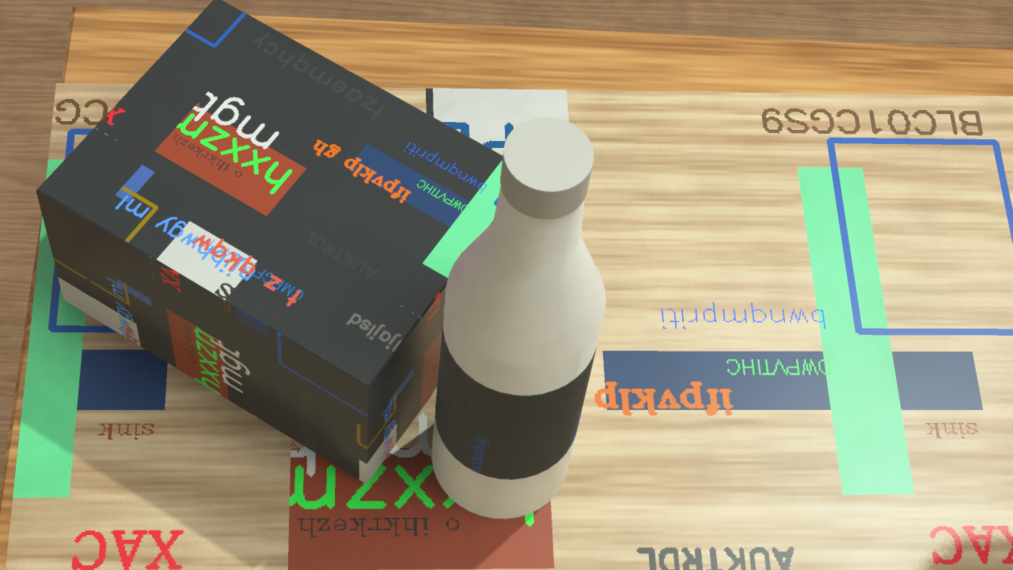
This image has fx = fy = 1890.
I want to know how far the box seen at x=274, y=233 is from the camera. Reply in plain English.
The box seen at x=274, y=233 sits 76.7 cm from the camera.

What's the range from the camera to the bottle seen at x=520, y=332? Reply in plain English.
Seen from the camera, the bottle seen at x=520, y=332 lies at a depth of 67.9 cm.

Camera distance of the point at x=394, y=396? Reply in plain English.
The point at x=394, y=396 is at a depth of 77.7 cm.

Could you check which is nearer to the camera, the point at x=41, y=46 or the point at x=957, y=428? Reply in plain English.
The point at x=41, y=46 and the point at x=957, y=428 differ in depth, and the closer of them is the point at x=957, y=428.

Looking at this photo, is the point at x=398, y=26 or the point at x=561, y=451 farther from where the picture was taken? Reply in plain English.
Depth comparison of the point at x=398, y=26 and the point at x=561, y=451: the farther is the point at x=398, y=26.

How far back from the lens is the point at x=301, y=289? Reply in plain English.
Along the camera's viewing axis, the point at x=301, y=289 is 75.4 cm out.

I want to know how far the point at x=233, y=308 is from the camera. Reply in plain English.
The depth at the point at x=233, y=308 is 74.9 cm.

